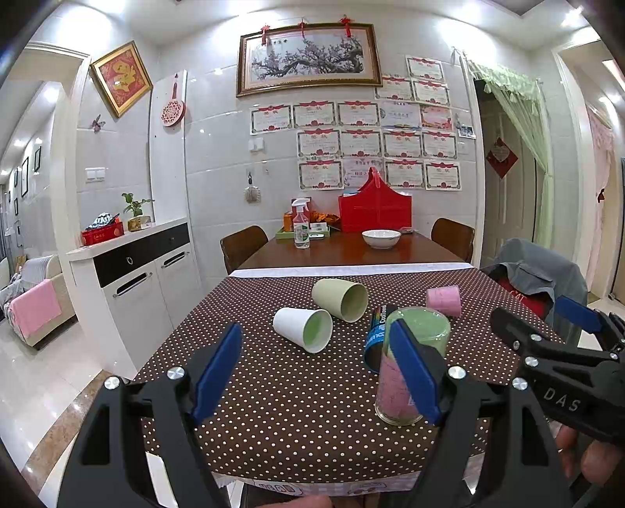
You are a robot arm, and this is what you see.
Hey, how wide's the olive cup?
[A] 12 centimetres
[B] 7 centimetres
[C] 18 centimetres
[B]
Which object lies further away from the lens, the olive cup or the dotted tablecloth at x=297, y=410?
[A] the olive cup
[B] the dotted tablecloth
[A]
The olive cup, length end to end?
[A] 23 centimetres
[B] 12 centimetres
[B]
